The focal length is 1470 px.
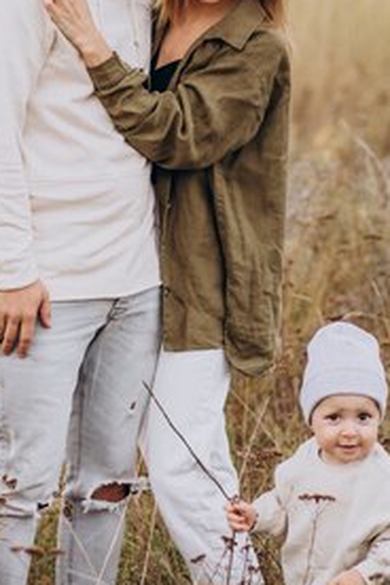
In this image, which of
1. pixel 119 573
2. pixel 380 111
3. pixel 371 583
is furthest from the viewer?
pixel 380 111

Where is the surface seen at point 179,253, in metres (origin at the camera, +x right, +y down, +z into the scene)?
(-0.04, -0.09, 3.54)

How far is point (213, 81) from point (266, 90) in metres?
0.14

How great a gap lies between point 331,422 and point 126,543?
99 cm

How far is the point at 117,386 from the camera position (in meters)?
3.53

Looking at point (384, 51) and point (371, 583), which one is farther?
point (384, 51)

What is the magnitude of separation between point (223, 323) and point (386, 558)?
2.32 feet

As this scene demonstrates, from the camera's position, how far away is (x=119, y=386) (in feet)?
11.6

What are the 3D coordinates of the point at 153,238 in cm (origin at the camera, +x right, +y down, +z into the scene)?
(-10, -13, 354)

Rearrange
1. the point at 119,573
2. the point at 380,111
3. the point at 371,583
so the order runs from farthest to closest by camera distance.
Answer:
the point at 380,111 → the point at 119,573 → the point at 371,583

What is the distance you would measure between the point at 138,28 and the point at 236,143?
1.18 ft

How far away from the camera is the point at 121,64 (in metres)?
3.28

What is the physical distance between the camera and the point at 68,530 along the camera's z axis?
145 inches

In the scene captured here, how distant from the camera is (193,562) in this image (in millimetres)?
3580

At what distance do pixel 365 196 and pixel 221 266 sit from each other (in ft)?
7.33

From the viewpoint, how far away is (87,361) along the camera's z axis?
3.55 metres

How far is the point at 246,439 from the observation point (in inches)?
177

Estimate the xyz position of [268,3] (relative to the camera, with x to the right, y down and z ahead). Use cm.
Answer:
(18, -70, 351)

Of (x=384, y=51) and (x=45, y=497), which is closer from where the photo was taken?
(x=45, y=497)

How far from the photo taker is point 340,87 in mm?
8304

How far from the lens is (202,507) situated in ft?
11.6

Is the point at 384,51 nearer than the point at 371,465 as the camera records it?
No

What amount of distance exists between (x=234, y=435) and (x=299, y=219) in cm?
119
